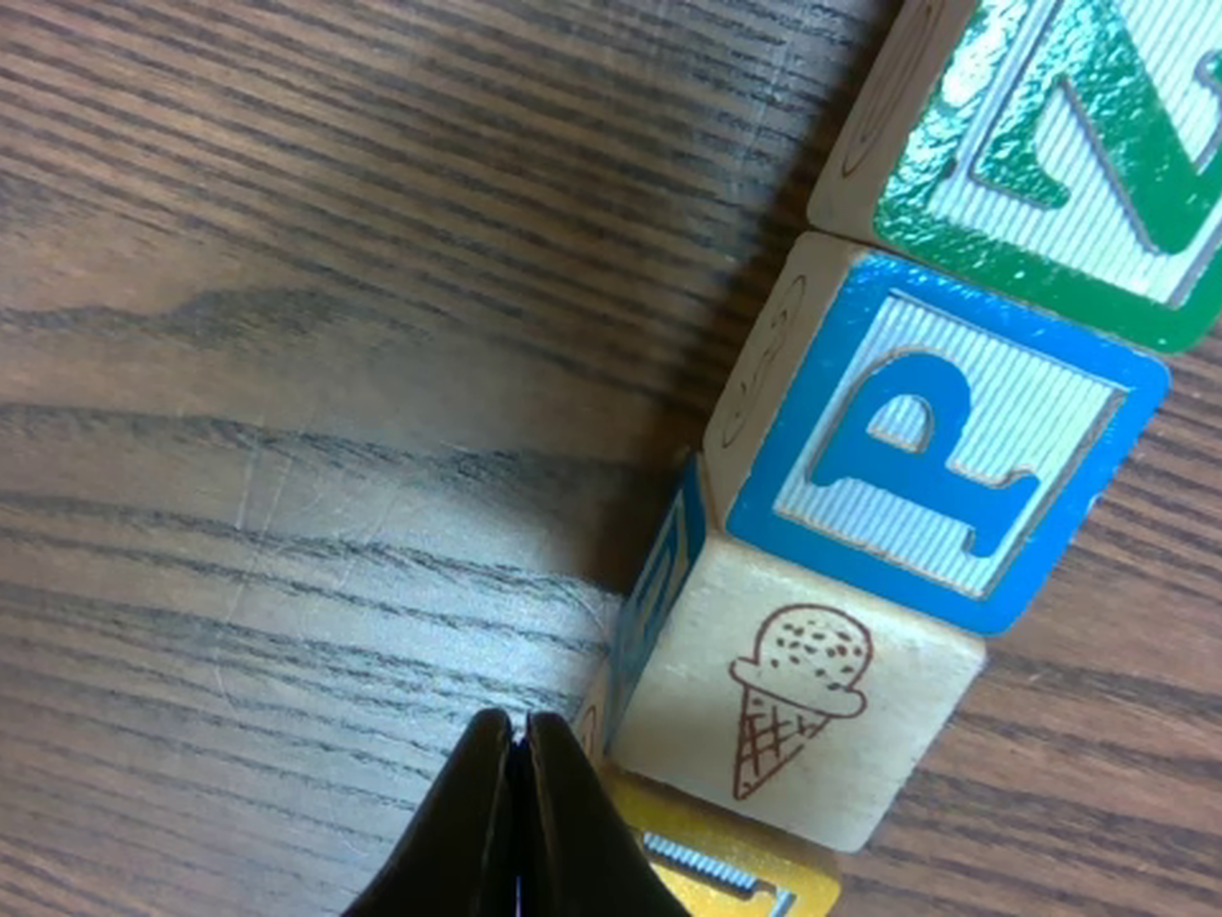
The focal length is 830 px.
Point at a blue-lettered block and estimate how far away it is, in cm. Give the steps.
Position in the image: (933, 416)
Edge pixels: (866, 587), (982, 291)
Apparent size = √((982 − 866)² + (587 − 291)²) = 318 px
Actual size ≈ 2.9 cm
Depth = focal length × actual size / apparent size = 830 × 2.9 / 318 = 7.6 cm
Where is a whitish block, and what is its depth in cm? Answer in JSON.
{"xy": [1085, 143], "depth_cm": 6.6}
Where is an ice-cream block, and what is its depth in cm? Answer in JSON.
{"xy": [790, 683], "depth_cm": 8.6}
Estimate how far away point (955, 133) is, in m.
0.067
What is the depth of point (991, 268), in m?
0.070
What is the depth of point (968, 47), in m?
0.065
